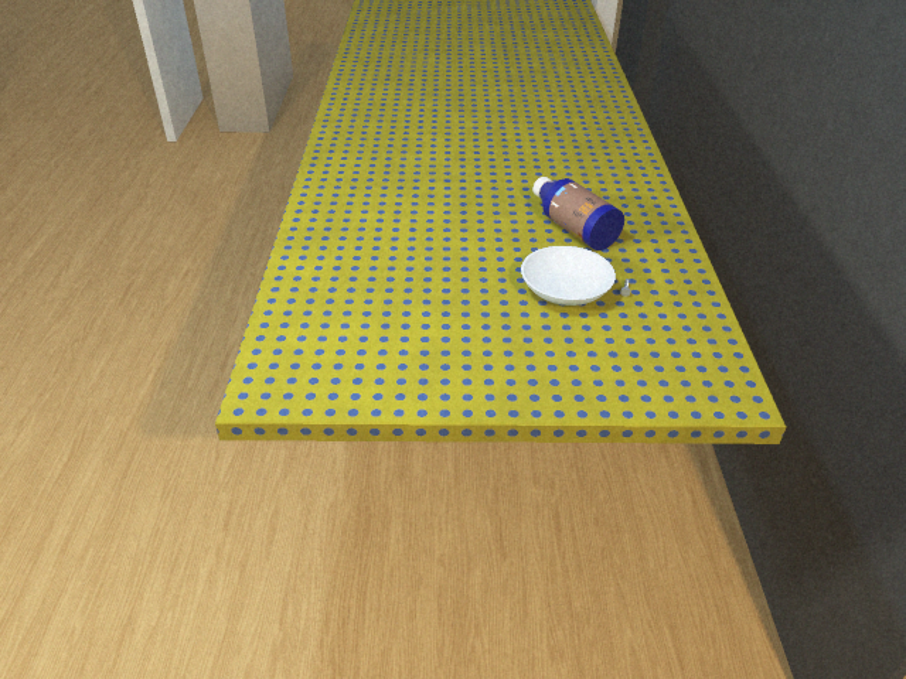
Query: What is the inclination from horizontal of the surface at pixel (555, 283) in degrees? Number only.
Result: 0
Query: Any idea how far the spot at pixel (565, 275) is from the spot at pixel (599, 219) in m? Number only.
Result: 0.09
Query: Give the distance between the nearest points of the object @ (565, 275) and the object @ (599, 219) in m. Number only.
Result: 0.03
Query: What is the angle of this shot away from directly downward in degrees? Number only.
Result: 50
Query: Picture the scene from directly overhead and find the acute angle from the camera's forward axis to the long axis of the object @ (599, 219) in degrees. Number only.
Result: 34
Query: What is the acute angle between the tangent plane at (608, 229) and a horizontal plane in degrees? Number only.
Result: 90
